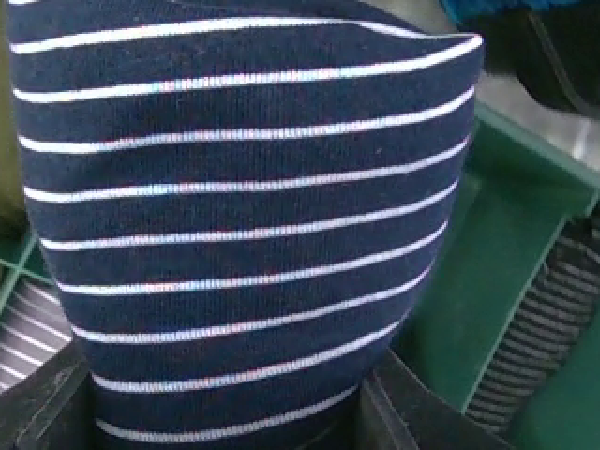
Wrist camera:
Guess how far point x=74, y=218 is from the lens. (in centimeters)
Approximately 9.7 cm.

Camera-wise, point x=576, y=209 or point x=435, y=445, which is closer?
It's point x=435, y=445.

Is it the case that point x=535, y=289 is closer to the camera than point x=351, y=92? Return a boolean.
False

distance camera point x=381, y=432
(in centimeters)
It's 9.2 cm away.

